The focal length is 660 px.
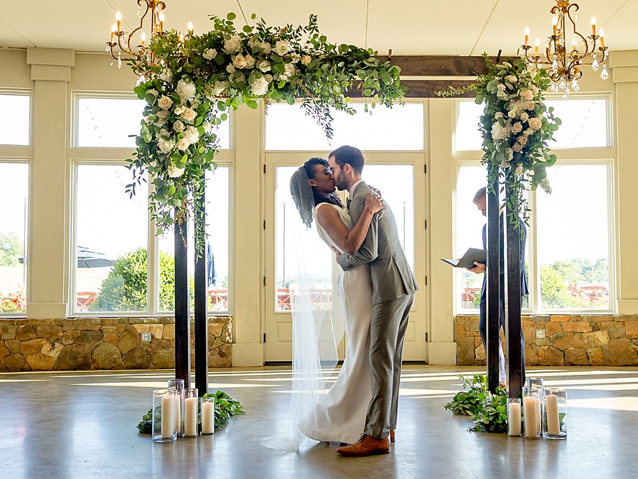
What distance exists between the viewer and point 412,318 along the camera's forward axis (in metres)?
7.37

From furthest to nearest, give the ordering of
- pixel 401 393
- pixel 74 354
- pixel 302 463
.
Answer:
1. pixel 74 354
2. pixel 401 393
3. pixel 302 463

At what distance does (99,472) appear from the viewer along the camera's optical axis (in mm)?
3267

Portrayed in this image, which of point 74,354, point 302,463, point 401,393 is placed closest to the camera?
point 302,463

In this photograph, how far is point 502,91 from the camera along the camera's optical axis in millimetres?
3992

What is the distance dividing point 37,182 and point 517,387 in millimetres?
5481

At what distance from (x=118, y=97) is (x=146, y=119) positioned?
3825mm

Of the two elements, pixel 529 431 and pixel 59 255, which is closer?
pixel 529 431

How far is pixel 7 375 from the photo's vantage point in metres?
6.75

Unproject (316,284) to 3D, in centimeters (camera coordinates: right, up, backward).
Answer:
(-2, -26, -379)

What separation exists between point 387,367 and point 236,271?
159 inches

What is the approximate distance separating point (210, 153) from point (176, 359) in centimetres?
131

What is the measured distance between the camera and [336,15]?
624 centimetres

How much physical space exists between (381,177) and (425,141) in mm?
641

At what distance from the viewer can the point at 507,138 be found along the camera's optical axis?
13.2ft

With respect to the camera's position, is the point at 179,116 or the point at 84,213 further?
the point at 84,213

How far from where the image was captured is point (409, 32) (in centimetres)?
670

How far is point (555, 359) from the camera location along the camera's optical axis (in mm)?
7205

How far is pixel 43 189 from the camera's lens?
23.5 feet

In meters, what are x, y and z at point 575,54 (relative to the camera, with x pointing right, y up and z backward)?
(1.84, 1.32, -4.77)

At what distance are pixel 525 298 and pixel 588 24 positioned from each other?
2.89 m

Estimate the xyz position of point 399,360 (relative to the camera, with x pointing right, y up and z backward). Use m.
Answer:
(0.44, -0.67, -3.67)

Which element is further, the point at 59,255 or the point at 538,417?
the point at 59,255
